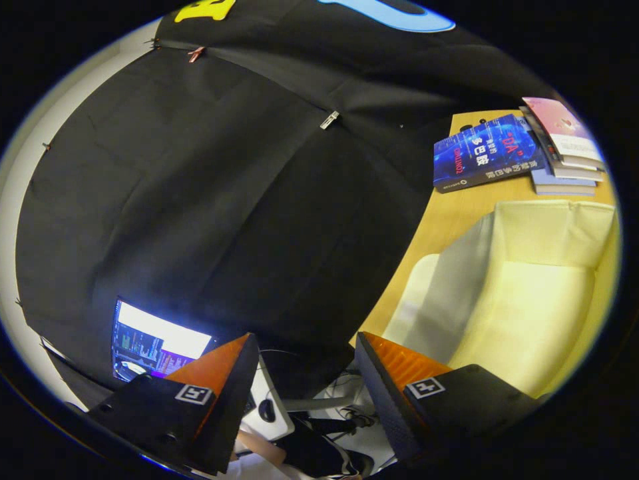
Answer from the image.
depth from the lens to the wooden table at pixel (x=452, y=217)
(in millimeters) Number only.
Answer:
429
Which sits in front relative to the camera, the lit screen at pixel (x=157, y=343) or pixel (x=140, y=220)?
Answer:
lit screen at pixel (x=157, y=343)
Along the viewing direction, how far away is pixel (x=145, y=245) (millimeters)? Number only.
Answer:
604
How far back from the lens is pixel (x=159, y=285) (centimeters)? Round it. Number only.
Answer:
62
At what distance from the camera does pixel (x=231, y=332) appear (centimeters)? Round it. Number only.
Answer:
70
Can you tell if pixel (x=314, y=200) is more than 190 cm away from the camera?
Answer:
No.
